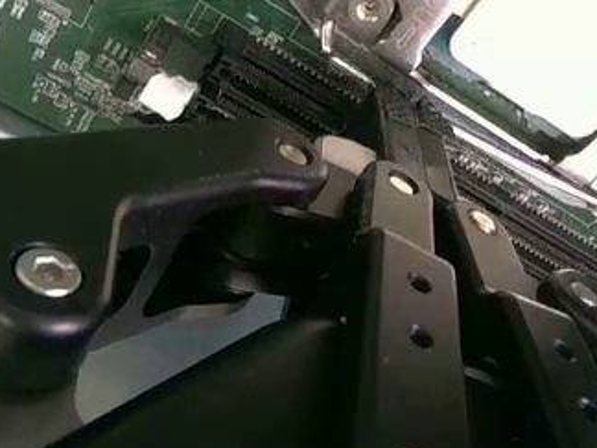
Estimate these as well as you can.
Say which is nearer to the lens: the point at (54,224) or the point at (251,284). The point at (54,224).
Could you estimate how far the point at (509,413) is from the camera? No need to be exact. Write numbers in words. Nine centimetres.
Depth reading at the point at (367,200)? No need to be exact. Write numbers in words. Eleven centimetres.
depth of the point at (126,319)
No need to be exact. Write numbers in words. Ten centimetres.
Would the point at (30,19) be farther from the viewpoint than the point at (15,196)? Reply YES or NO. YES.
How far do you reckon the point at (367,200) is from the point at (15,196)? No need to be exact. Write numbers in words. Five centimetres.
